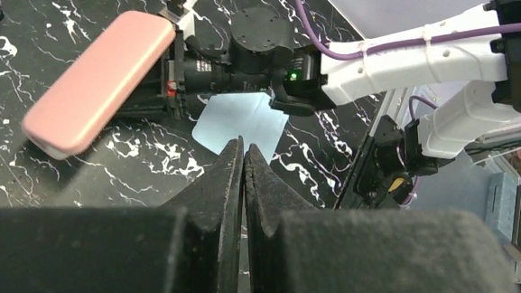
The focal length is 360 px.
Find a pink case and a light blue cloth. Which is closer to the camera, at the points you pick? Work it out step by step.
Pink case: pixel (80, 103), depth ≈ 31.0 cm
Light blue cloth: pixel (230, 115), depth ≈ 55.6 cm
Depths: 31.0 < 55.6
Closer to the camera: pink case
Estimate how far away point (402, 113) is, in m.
0.78
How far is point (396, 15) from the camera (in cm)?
77.7
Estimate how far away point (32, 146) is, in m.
0.41
